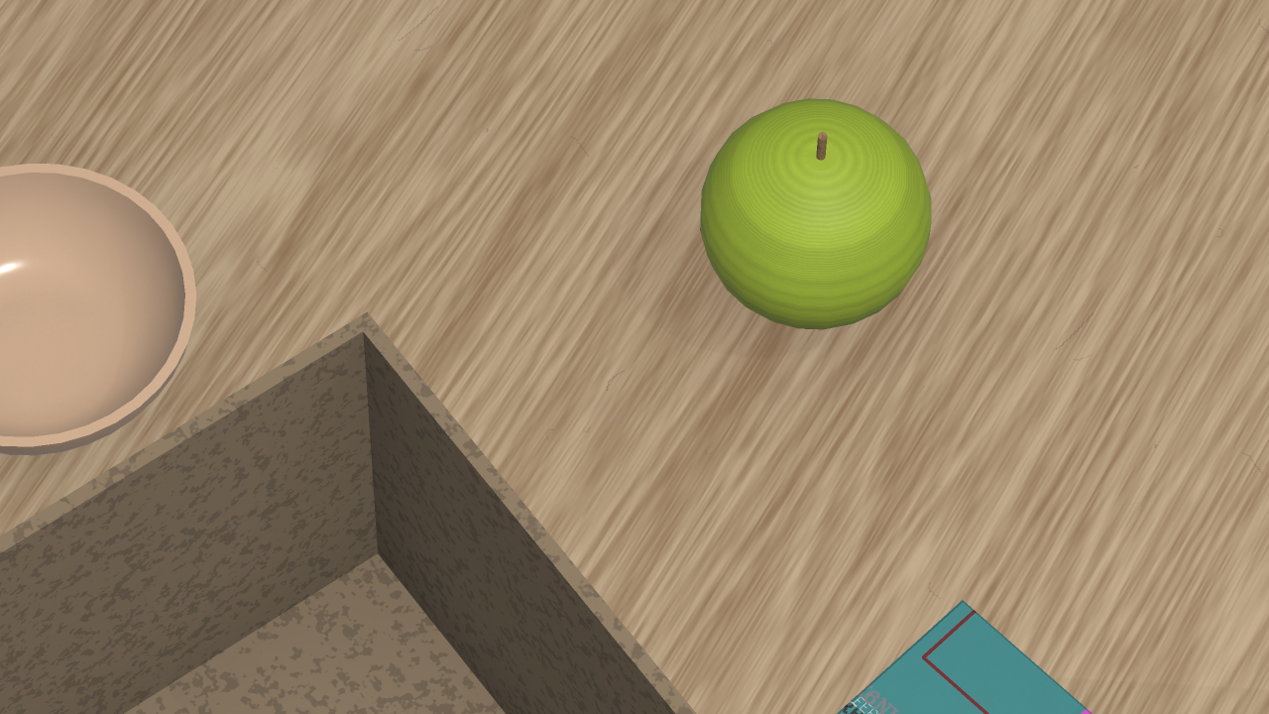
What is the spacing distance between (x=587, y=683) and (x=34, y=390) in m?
0.211

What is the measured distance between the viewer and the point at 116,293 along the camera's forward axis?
1.316m

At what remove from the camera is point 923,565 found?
128.3 cm

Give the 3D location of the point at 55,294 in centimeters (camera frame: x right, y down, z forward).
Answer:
(-16.0, -1.7, 131.7)

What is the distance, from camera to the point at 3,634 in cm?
117.7

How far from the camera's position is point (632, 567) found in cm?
128.1

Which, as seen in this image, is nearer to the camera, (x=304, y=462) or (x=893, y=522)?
(x=304, y=462)

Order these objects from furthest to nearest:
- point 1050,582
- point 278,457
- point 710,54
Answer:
point 710,54 > point 1050,582 > point 278,457

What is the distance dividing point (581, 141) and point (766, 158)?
0.281 feet

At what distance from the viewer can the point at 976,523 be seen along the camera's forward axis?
129.0cm

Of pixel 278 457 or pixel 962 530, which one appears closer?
pixel 278 457

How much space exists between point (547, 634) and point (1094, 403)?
0.203 meters

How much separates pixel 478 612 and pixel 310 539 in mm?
53

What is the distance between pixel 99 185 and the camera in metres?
1.307

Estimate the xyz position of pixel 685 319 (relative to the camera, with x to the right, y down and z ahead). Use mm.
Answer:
(14, -10, 1321)

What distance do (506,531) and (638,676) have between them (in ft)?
0.181

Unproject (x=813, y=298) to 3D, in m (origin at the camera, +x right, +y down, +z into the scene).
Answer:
(0.048, -0.016, 1.284)

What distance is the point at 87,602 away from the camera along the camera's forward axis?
3.915 ft

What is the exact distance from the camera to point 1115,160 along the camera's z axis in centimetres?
135.0

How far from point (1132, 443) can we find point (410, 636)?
8.10 inches

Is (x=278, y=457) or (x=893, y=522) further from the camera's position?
(x=893, y=522)

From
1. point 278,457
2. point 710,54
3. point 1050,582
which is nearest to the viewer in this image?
point 278,457

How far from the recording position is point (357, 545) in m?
1.267
